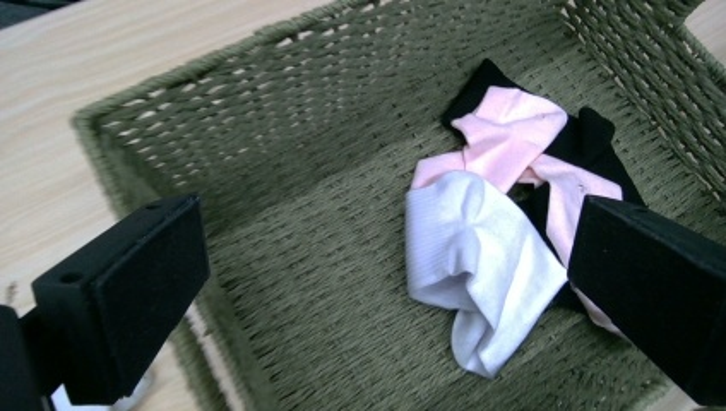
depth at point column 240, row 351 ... 21 centimetres
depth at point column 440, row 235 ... 24 centimetres
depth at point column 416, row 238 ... 25 centimetres
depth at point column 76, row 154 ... 29 centimetres
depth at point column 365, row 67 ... 26 centimetres
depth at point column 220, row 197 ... 28 centimetres
